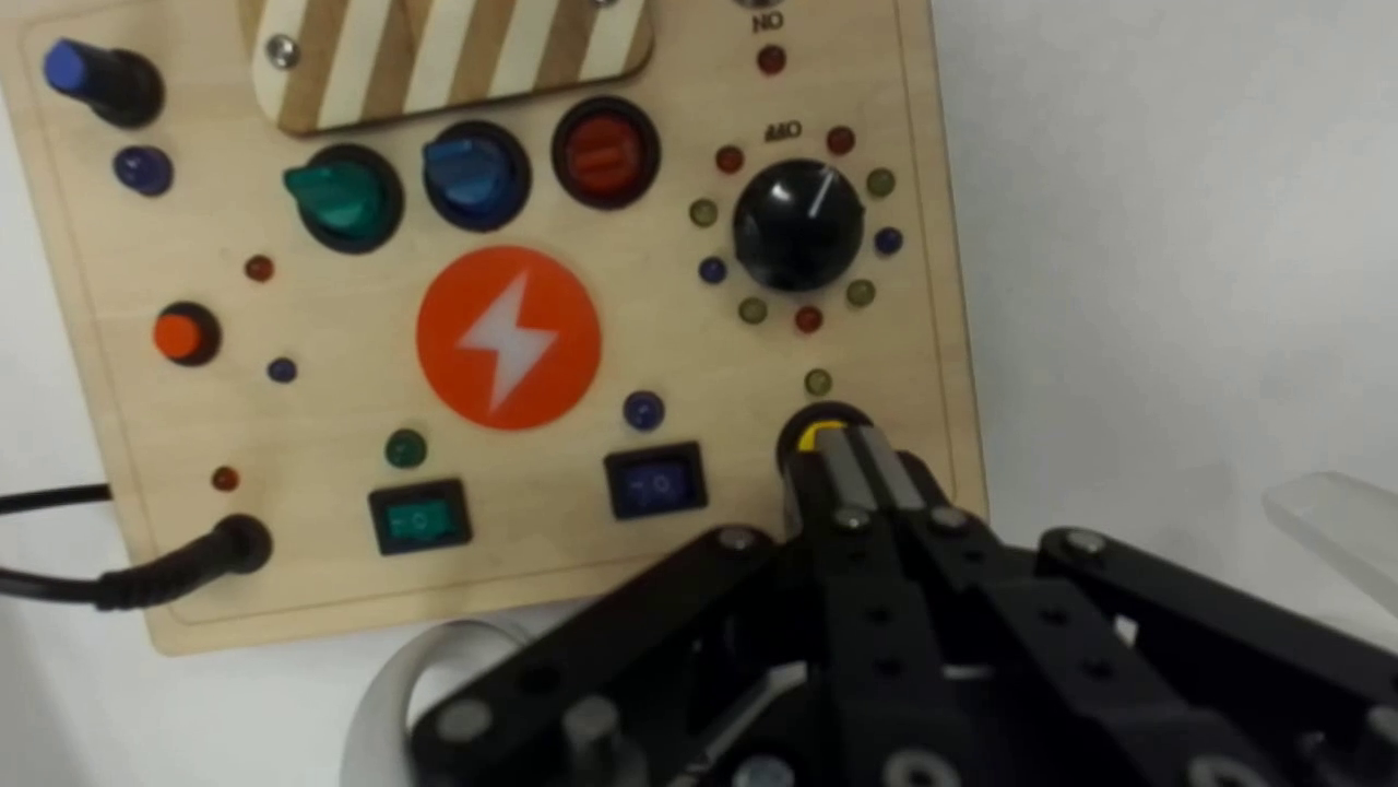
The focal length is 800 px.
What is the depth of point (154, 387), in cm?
18.0
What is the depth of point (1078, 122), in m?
0.190
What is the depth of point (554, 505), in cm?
17.9
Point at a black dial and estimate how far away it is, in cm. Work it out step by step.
Location: (798, 216)
Edge pixels: (799, 160), (799, 291)
Size in pixels = 291 - 160 = 131 px
Actual size ≈ 2.6 cm
Distance = focal length * actual size / size in pixels = 800 * 2.6 / 131 = 15.9 cm
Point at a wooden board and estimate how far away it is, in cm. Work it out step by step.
Location: (143, 253)
Edge pixels: (68, 330), (953, 225)
Size in pixels = sqrt((953 - 68)^2 + (330 - 225)^2) = 891 px
Actual size ≈ 19.5 cm
Distance = focal length * actual size / size in pixels = 800 * 19.5 / 891 = 17.5 cm
